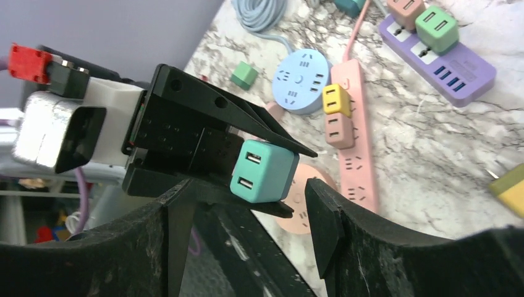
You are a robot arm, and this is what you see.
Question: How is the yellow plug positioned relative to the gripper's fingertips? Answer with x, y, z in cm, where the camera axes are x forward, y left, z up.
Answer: [20.5, -10.4, 8.6]

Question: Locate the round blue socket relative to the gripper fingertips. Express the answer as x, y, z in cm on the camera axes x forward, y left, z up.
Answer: [29.9, -6.8, 13.4]

